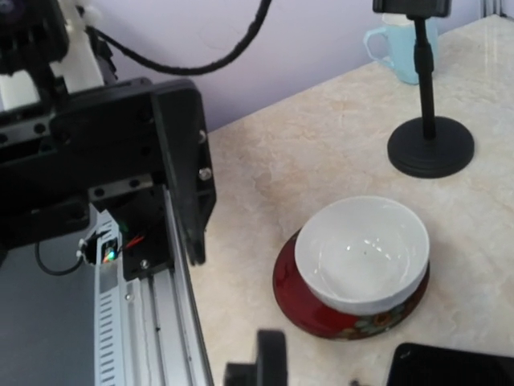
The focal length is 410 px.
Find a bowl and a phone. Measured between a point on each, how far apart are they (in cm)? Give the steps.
Bowl: at (363, 248), depth ≈ 39.8 cm
Phone: at (420, 365), depth ≈ 31.9 cm
Gap in the image plane ≈ 9.7 cm
Depth gap = 39.8 − 31.9 = 7.9 cm
Straight-line distance = √(gap in the image plane² + depth gap²) = √(9.7² + 7.9²) = 12.5 cm
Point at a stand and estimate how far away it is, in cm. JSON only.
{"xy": [430, 146], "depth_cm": 48.8}
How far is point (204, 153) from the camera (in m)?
0.19
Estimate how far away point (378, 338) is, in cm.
35.7
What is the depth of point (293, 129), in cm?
63.9
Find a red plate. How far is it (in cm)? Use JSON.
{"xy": [320, 321], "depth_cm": 36.8}
